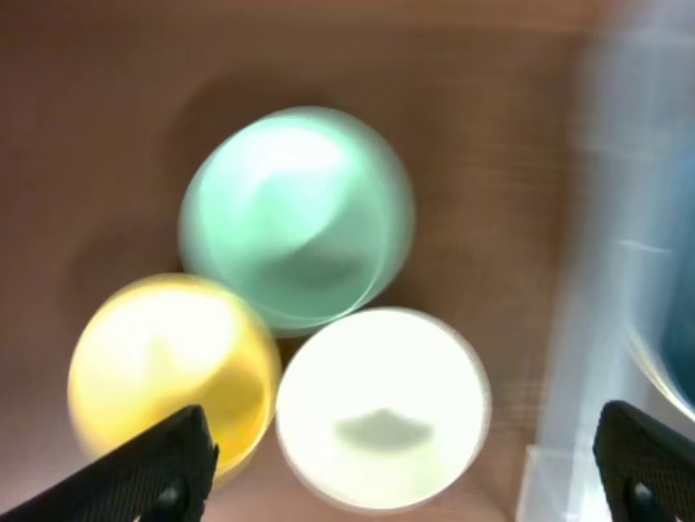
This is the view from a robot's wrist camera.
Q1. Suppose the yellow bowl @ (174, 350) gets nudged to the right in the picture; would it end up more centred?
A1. yes

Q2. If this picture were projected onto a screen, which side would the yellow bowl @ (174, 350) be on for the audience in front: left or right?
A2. left

